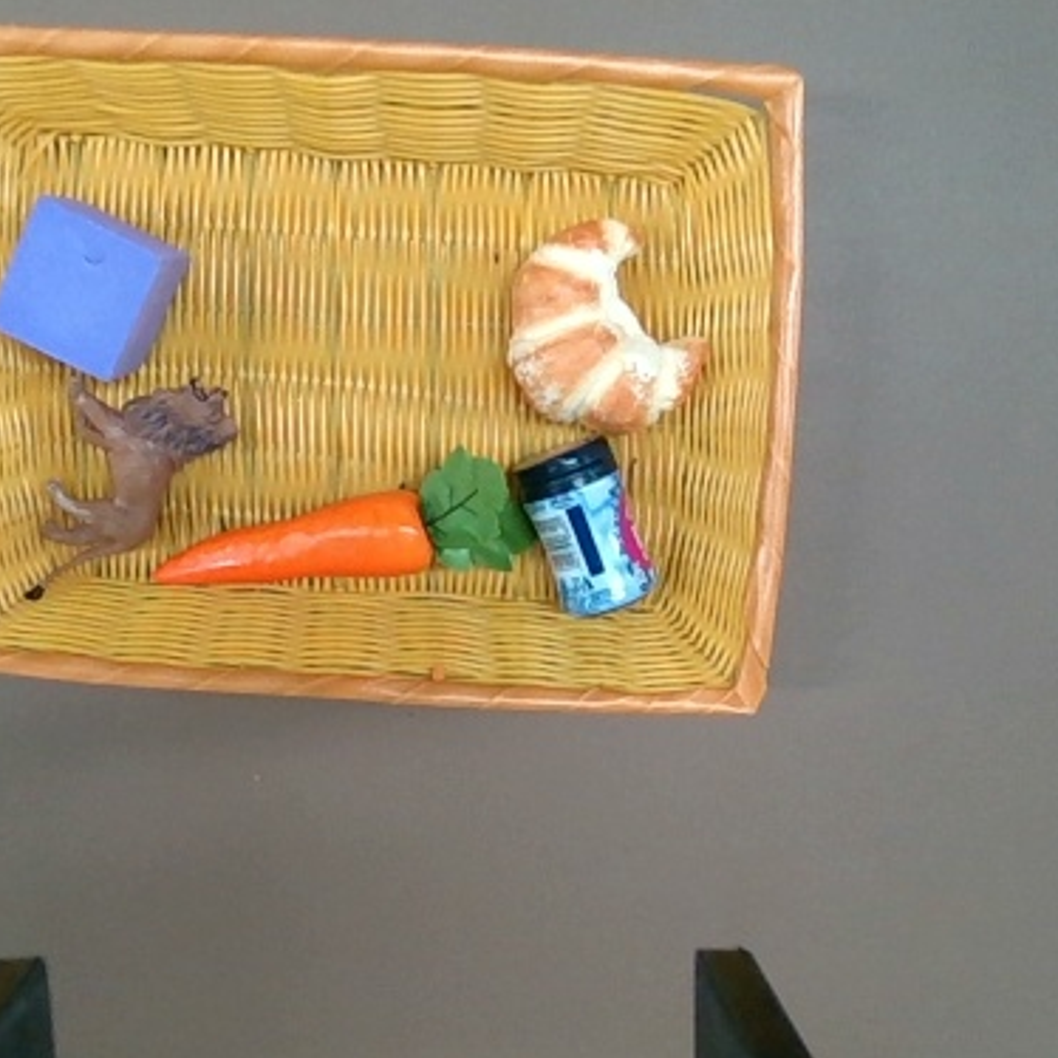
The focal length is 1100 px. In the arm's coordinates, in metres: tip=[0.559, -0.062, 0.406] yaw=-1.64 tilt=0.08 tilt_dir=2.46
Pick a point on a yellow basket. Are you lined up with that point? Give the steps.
Yellow basket: pixel (360, 190)
Where the gripper would land: (455, 554)
Error right in the picture ≈ -0.045 m
Error up in the picture ≈ 0.173 m
Picture right, in the arm's axes = (cos(yaw), sin(yaw)) = (cos(-1.64), sin(-1.64)) = (-0.069, -0.998)
Picture up, in the arm's axes = (-sin(yaw), cos(yaw)) = (0.998, -0.069)
Move = error right × picture right + error up × picture up = -0.045 × (-0.069, -0.998) + 0.173 × (0.998, -0.069) = (0.176, 0.033) m
New position = tip + move = (0.559, -0.062) + (0.176, 0.033) = (0.735, -0.029) m
Length of the move = √(0.176² + 0.033²) = 0.179 m
Lined up (within 0.02 m)? 0.179 ≥ 0.02, so no
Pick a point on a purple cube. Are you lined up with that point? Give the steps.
Purple cube: pixel (89, 284)
Where the gripper would land: (455, 554)
Error right in the picture ≈ -0.159 m
Error up in the picture ≈ 0.126 m
Picture right, in the arm's axes = (cos(yaw), sin(yaw)) = (cos(-1.64), sin(-1.64)) = (-0.069, -0.998)
Picture up, in the arm's axes = (-sin(yaw), cos(yaw)) = (0.998, -0.069)
Move = error right × picture right + error up × picture up = -0.159 × (-0.069, -0.998) + 0.126 × (0.998, -0.069) = (0.137, 0.150) m
New position = tip + move = (0.559, -0.062) + (0.137, 0.150) = (0.696, 0.088) m
Length of the move = √(0.137² + 0.150²) = 0.203 m
Lined up (within 0.02 m)? 0.203 ≥ 0.02, so no
